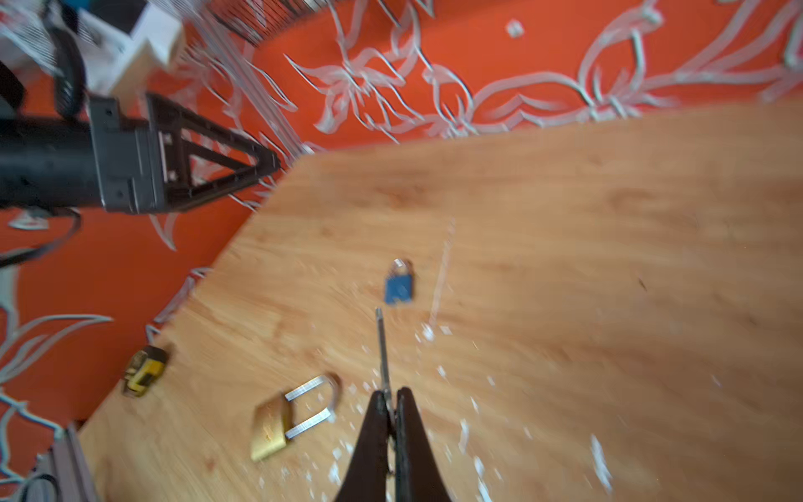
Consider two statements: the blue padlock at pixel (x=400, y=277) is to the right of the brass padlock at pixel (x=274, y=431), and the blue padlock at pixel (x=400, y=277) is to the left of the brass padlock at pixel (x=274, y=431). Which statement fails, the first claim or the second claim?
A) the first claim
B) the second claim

B

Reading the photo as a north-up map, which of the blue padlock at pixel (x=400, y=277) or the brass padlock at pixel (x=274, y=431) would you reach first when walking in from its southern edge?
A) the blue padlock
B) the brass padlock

B

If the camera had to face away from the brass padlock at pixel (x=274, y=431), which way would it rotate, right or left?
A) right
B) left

A

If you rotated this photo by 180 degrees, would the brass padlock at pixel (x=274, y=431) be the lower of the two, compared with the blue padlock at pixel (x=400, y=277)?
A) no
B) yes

A

